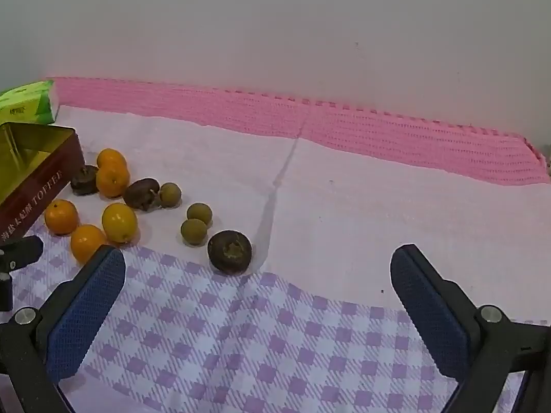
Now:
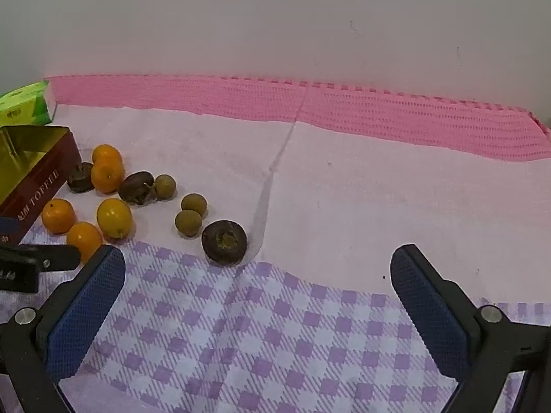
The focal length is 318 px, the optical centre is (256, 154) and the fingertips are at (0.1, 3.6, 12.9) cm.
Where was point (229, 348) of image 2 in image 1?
[236, 354]
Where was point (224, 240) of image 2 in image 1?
[231, 250]
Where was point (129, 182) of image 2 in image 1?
[135, 188]
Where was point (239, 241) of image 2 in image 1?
[244, 252]
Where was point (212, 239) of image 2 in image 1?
[218, 248]
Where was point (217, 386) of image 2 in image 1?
[223, 391]
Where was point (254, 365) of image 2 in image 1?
[260, 371]
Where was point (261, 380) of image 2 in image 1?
[266, 386]
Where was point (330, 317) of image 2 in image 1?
[331, 328]
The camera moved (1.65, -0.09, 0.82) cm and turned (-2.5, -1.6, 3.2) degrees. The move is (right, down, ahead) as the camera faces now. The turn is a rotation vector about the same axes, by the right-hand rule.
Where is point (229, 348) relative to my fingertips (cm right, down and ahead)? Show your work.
Same point in image 1: (236, 354)
Lens distortion: significant, but it mostly cancels in the depth
Corrected for the turn = (236, 354) rotated by (2.5, 1.6, -3.2) degrees = (256, 336)
Shift in x = 256 − 229 = 27 px
Pixels from centre = 256 − 256 = 0 px
Depth = (focal length × move right − pixels from centre × move ahead) ÷ shift = (318 × 1.65 − 0 × 0.82) ÷ 27 = (524.7 − 0) ÷ 27 = 524.7 ÷ 27 = 19.4 cm
Right of the camera ≈ -1.9 cm
Down from the camera ≈ 13.8 cm
From the fingertips = (right, down, depth) − fingertips = (-1.9, 13.8, 19.4) − (0.1, 3.6, 12.9) = (-2.0, 10.2, 6.5) cm
Between the fingers? no
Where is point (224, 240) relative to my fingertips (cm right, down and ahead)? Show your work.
Same point in image 1: (231, 250)
Lens distortion: small
Corrected for the turn = (231, 250) rotated by (2.5, 1.6, -3.2) degrees = (245, 236)
Shift in x = 245 − 224 = 21 px
Pixels from centre = 245 − 256 = -11 px
Depth = (focal length × move right − pixels from centre × move ahead) ÷ shift = (318 × 1.65 − (-11) × 0.82) ÷ 21 = (524.7 − (-9.02)) ÷ 21 = 533.72 ÷ 21 = 25.4 cm
Right of the camera ≈ -2.6 cm
Down from the camera ≈ 7.1 cm
From the fingertips = (right, down, depth) − fingertips = (-2.6, 7.1, 25.4) − (0.1, 3.6, 12.9) = (-2.7, 3.5, 12.5) cm
Between the fingers? no
